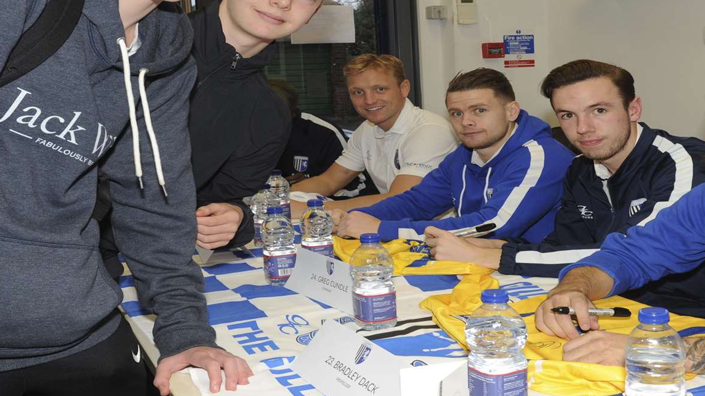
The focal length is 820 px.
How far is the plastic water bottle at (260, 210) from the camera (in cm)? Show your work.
Endpoints: (266, 182), (257, 246)
Actual size ≈ 22.3 cm
Size in the image = √((266 − 257)² + (246 − 182)²) = 65 px
Depth = focal length × actual size / size in the image = 820 × 22.3 / 65 = 281.3 cm
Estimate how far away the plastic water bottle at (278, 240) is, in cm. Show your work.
Endpoints: (275, 205), (281, 284)
Actual size ≈ 20.8 cm
Size in the image = √((281 − 275)² + (284 − 205)²) = 79 px
Depth = focal length × actual size / size in the image = 820 × 20.8 / 79 = 215.9 cm
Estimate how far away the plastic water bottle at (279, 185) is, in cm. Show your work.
Endpoints: (270, 175), (289, 203)
Actual size ≈ 13.9 cm
Size in the image = √((289 − 270)² + (203 − 175)²) = 34 px
Depth = focal length × actual size / size in the image = 820 × 13.9 / 34 = 335.2 cm
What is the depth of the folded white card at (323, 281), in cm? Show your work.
Endpoints: (285, 283), (353, 308)
Actual size ≈ 16.9 cm
Size in the image = √((353 − 285)² + (308 − 283)²) = 72 px
Depth = focal length × actual size / size in the image = 820 × 16.9 / 72 = 192.5 cm
